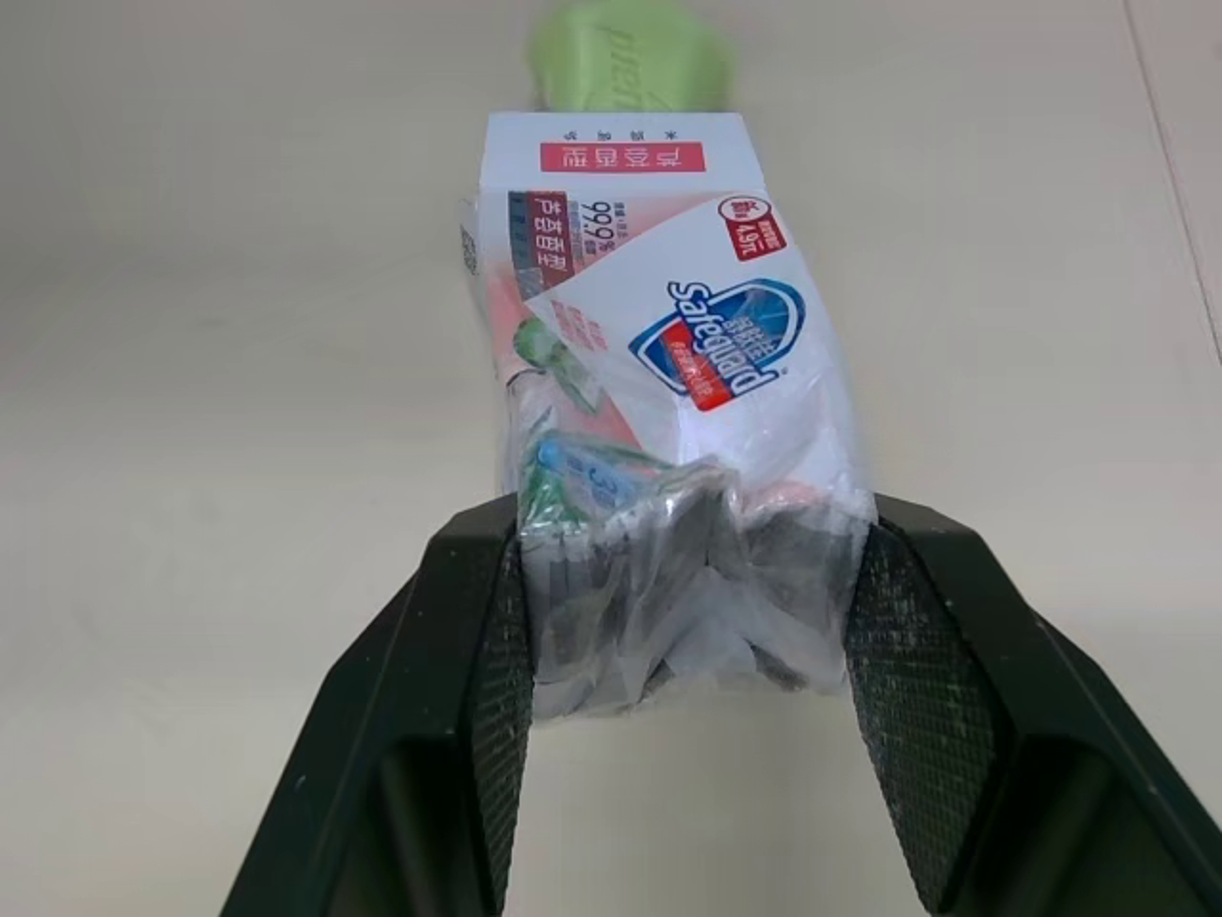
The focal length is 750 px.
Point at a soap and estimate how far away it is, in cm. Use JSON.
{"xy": [629, 58], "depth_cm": 18.2}
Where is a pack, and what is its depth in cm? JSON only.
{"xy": [659, 344], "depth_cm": 10.5}
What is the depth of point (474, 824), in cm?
6.4
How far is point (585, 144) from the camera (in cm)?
14.0
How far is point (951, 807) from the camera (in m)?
0.07
